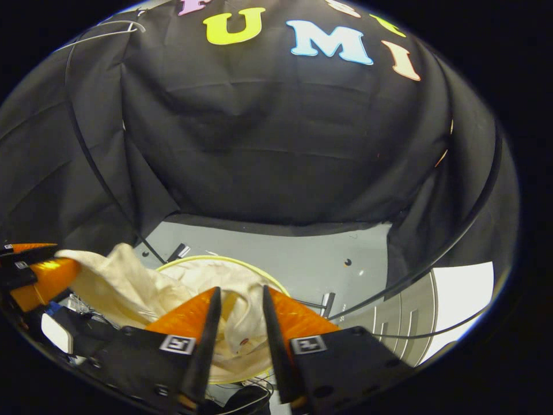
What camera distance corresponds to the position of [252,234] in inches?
35.98

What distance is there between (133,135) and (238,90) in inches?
21.83

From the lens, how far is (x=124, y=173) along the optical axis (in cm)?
70.9

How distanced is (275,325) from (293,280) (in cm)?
71.2

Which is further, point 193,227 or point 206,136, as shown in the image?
point 193,227

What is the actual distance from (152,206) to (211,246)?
43.8cm

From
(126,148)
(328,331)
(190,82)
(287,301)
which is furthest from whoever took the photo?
(126,148)

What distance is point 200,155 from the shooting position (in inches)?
27.91

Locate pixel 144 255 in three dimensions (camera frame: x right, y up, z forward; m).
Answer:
(-0.656, -0.276, 0.724)

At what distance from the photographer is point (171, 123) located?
608 mm

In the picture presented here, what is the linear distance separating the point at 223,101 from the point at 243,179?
1.272 feet

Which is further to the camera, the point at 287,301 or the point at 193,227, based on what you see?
the point at 193,227

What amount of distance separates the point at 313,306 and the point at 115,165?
1.197 m

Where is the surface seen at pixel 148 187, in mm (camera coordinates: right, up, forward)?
(-658, 124, 783)

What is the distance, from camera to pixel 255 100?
578mm

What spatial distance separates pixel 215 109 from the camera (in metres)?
0.590

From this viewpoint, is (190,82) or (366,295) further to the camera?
(366,295)

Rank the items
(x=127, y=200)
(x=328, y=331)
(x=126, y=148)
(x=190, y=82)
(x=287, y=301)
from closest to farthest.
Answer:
(x=328, y=331) → (x=287, y=301) → (x=190, y=82) → (x=126, y=148) → (x=127, y=200)

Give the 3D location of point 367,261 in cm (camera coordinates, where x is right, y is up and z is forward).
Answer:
(47.5, -29.9, 82.2)

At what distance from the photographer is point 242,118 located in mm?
619

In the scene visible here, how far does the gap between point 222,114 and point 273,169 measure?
1.079ft

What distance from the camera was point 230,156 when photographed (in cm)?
71.6

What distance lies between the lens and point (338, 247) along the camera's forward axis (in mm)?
885
